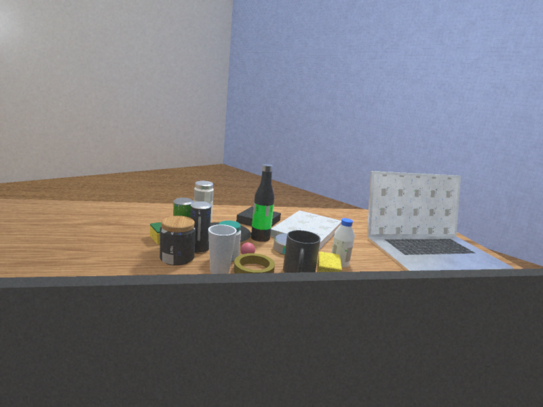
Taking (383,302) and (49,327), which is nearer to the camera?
(49,327)

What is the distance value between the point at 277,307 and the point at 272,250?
0.580 m

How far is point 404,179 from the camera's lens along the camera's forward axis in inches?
45.63

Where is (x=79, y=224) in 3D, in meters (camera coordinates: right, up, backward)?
(-0.574, -0.064, -1.023)

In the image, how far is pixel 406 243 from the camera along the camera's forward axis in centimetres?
111.4

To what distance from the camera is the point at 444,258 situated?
1.031m

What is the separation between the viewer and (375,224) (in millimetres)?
1142

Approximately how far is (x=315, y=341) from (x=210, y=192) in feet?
2.341

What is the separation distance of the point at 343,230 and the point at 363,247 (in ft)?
0.672

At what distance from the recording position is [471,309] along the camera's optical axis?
0.482 m

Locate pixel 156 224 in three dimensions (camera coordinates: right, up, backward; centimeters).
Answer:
(-33.0, -5.9, -98.6)

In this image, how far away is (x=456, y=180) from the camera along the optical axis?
3.989ft

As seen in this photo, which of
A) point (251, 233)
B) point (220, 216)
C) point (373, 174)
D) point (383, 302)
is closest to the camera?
point (383, 302)

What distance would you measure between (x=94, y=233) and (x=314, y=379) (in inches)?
30.64

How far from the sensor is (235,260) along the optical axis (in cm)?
86.0

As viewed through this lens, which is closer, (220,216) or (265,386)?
(265,386)

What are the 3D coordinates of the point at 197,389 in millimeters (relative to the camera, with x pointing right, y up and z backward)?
(-91, -229, -424)

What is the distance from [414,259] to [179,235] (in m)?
0.669

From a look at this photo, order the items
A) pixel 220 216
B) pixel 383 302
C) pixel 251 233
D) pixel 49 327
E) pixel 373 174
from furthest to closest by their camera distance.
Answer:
pixel 220 216 → pixel 373 174 → pixel 251 233 → pixel 383 302 → pixel 49 327

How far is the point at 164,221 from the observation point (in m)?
0.844

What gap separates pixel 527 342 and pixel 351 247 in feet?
1.462

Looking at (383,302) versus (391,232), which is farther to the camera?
(391,232)

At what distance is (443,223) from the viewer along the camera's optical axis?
121.5 centimetres
